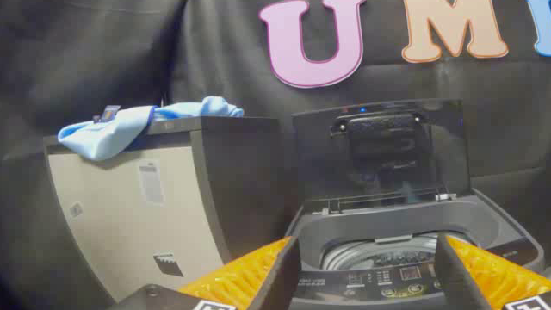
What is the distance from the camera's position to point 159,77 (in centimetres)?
80.3

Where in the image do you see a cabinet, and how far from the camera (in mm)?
(161,205), 321 mm

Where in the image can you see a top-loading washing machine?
[411, 265]

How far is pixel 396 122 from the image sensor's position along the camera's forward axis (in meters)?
0.49

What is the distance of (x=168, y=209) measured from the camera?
12.56 inches

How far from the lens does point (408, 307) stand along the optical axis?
25.1cm

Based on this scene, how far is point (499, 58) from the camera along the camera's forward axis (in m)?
0.55

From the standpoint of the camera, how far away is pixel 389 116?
0.49m

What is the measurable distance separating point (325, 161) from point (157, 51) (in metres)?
0.64

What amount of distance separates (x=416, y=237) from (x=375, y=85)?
17.26 inches

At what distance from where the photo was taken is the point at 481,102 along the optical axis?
58.4 cm

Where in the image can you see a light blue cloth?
(138, 122)

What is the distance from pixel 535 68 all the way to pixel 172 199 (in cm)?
93.3

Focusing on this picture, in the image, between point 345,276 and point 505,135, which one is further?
point 505,135

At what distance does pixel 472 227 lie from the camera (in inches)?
16.19

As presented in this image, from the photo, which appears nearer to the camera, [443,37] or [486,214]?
[486,214]

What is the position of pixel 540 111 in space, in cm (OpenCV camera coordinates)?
(73.0, -13.0, 52.5)

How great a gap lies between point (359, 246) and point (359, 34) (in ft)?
1.95

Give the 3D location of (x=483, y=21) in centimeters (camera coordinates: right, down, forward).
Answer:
(54.7, -43.0, 53.9)

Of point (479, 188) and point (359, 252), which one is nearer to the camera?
point (359, 252)
